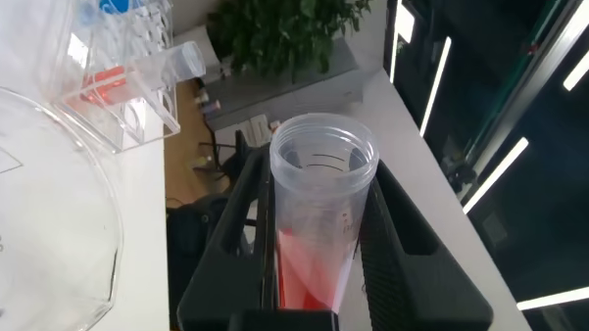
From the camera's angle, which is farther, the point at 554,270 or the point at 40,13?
the point at 554,270

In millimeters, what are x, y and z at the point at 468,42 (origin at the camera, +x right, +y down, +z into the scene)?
(2017, -1421, 3712)

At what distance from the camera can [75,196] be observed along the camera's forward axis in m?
0.252

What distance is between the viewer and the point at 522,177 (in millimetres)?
3799

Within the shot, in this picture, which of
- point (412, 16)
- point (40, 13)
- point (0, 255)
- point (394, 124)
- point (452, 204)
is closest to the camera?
point (0, 255)

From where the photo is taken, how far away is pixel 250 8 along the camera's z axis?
259.8 centimetres

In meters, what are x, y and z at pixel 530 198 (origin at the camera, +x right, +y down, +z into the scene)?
(2.833, 0.395, 3.811)

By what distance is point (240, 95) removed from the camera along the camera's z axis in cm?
335.7

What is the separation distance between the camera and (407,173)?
11.191 feet

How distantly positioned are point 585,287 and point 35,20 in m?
5.158

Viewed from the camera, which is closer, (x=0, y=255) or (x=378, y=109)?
(x=0, y=255)

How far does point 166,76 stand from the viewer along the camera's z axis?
28.4 cm

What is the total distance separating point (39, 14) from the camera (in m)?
0.282

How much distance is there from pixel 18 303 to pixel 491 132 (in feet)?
14.144

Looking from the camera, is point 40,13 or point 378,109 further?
point 378,109

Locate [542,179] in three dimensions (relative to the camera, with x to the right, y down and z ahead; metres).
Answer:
(2.792, 0.161, 3.583)

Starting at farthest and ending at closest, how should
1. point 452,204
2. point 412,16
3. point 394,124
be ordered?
1. point 412,16
2. point 394,124
3. point 452,204

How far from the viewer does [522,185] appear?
151.17 inches

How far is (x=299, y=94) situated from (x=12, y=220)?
3262 millimetres

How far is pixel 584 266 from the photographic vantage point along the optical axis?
11.722ft

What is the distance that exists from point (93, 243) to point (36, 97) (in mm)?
124

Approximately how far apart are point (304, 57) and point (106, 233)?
9.709 ft

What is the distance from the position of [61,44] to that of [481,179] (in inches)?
194.55
